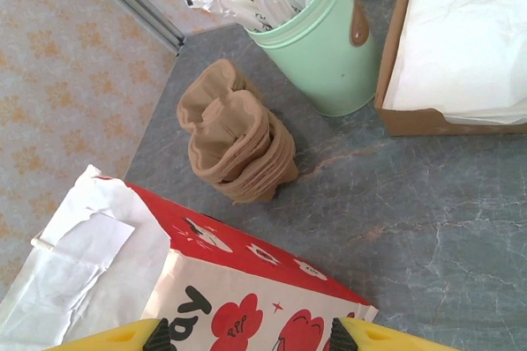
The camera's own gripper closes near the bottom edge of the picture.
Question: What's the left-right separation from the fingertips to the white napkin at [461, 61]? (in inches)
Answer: My estimate is 7.9 in to the right.

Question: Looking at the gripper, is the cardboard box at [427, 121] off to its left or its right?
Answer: I'm going with right.

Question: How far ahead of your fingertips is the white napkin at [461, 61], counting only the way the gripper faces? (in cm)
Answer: That'd be 28.0 cm.

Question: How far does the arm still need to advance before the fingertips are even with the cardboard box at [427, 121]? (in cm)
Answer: That'd be 26.4 cm.

